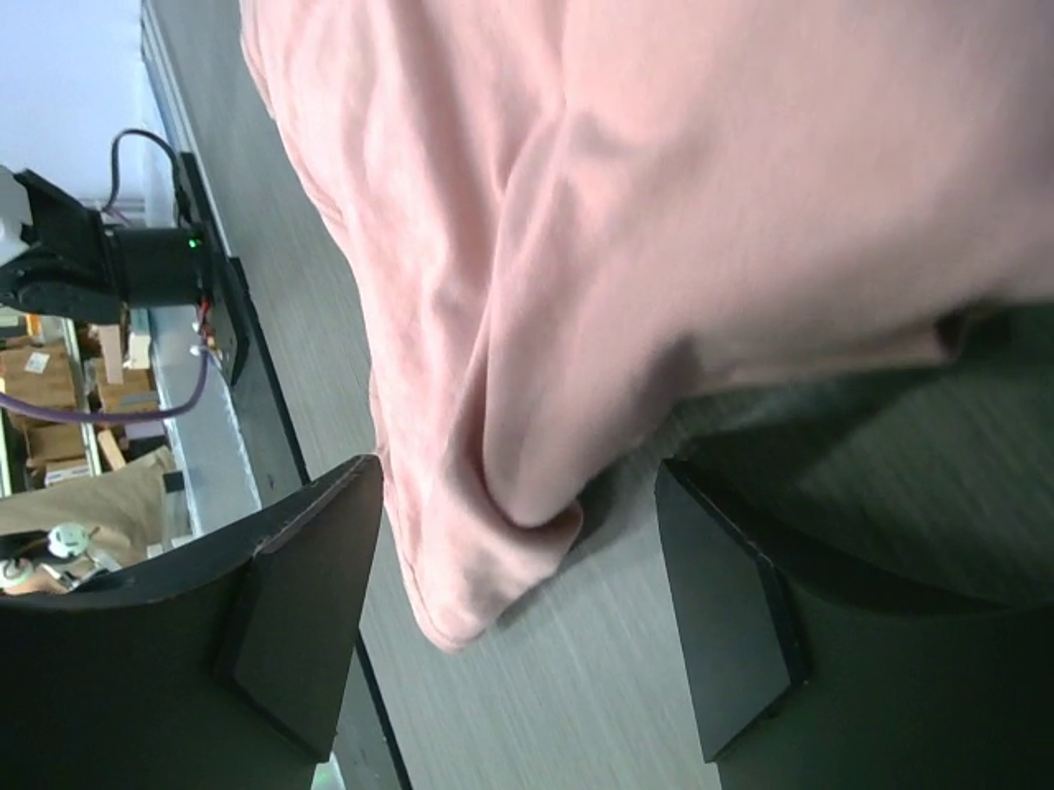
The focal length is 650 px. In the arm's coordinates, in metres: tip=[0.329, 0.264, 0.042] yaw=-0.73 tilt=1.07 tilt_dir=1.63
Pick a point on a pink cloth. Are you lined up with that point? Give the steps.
Pink cloth: pixel (605, 213)
Spot straight below the gripper: (517, 472)
Offset right in the image ≈ 0.024 m
Offset up in the image ≈ 0.057 m
Image right, in the arm's axes = (cos(yaw), sin(yaw)) = (cos(-0.73), sin(-0.73)) = (0.745, -0.667)
Image up, in the arm's axes = (-sin(yaw), cos(yaw)) = (0.667, 0.745)
Move = offset right · image right + offset up · image up = 0.024 · (0.745, -0.667) + 0.057 · (0.667, 0.745) = (0.056, 0.026) m
Target = tip + move = (0.329, 0.264) + (0.056, 0.026) = (0.385, 0.290) m
Distance to move = √(0.056² + 0.026²) = 0.062 m
Lined up (within 0.02 m)? 0.062 ≥ 0.02, so no
